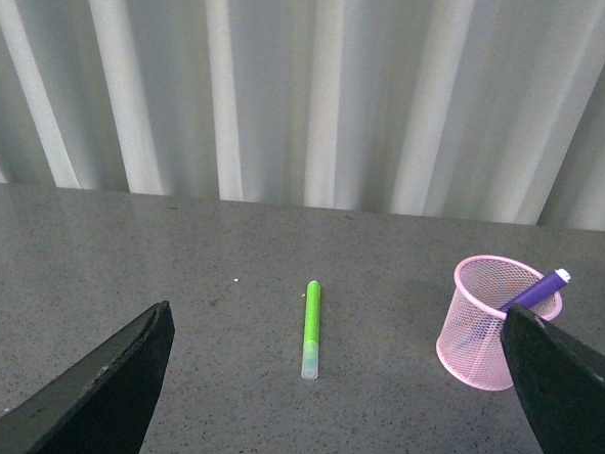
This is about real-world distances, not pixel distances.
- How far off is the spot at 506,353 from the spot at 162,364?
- 8 centimetres
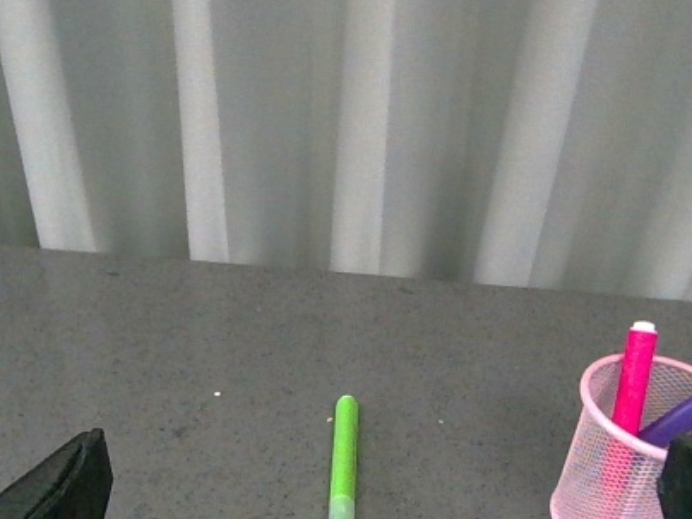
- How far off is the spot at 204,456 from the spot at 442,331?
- 25 centimetres
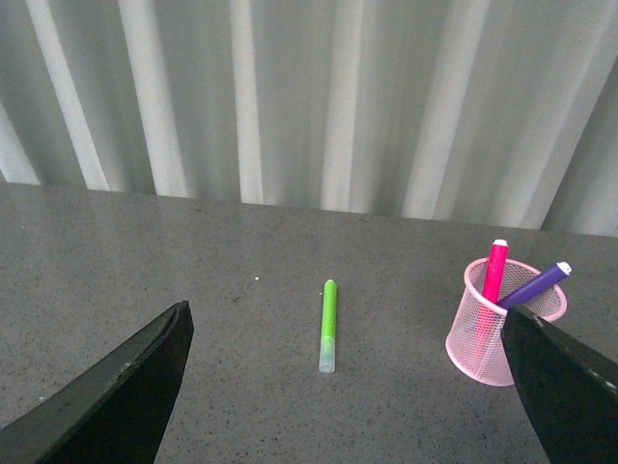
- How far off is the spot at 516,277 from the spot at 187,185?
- 53 centimetres
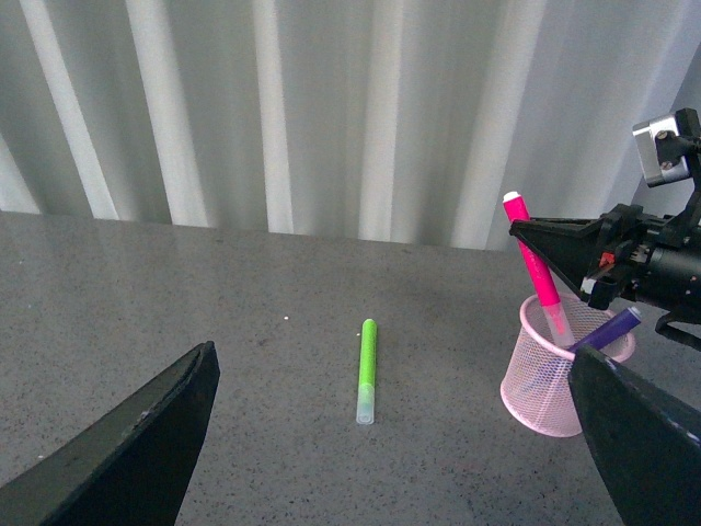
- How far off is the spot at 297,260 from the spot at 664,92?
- 51 centimetres
